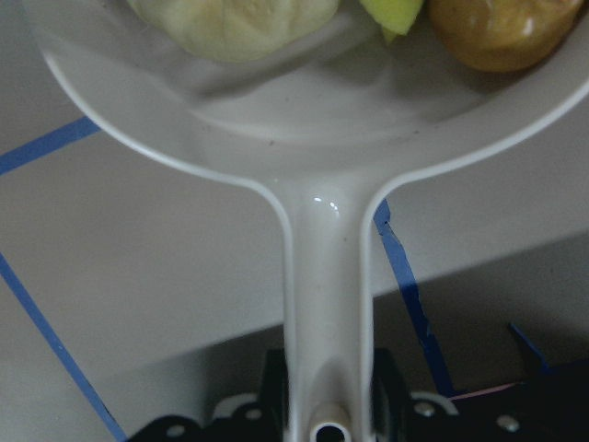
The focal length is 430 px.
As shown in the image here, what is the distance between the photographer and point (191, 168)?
15.4cm

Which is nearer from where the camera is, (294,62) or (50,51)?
(50,51)

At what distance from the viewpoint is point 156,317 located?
273 millimetres

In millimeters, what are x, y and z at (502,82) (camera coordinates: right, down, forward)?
(85, -58, 175)

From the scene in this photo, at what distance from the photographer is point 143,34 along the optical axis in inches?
7.53

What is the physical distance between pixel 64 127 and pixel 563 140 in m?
0.26

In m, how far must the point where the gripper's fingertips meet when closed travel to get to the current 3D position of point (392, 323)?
0.10

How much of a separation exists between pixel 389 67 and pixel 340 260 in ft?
0.32

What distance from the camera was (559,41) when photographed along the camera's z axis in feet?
0.52

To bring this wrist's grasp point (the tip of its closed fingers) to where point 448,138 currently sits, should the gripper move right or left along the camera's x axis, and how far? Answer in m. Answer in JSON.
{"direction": "right", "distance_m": 0.048}

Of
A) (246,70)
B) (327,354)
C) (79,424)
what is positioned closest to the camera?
(327,354)

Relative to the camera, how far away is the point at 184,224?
248 millimetres

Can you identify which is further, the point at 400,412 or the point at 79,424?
the point at 79,424

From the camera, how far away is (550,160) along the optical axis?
0.21 m

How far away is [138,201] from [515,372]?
24.6cm

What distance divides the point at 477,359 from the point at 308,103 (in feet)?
0.60

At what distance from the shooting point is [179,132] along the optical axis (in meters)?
0.18

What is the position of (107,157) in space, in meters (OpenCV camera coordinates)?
(-0.106, -0.037, 0.239)

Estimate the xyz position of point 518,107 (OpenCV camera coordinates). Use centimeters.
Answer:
(8.3, -4.3, 15.9)

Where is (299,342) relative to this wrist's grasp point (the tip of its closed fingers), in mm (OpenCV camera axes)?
(-11, -18, -18)

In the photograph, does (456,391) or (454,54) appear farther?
(456,391)

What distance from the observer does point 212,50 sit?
18.0 centimetres

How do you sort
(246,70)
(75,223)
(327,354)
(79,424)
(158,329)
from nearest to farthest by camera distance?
(327,354)
(246,70)
(75,223)
(158,329)
(79,424)

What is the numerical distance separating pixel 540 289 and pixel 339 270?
15.4 cm

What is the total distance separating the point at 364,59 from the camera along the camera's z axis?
18.9 centimetres

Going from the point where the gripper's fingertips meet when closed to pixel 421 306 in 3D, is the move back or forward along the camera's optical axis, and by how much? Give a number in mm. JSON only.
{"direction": "forward", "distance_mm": 88}

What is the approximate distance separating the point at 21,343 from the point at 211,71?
237 mm
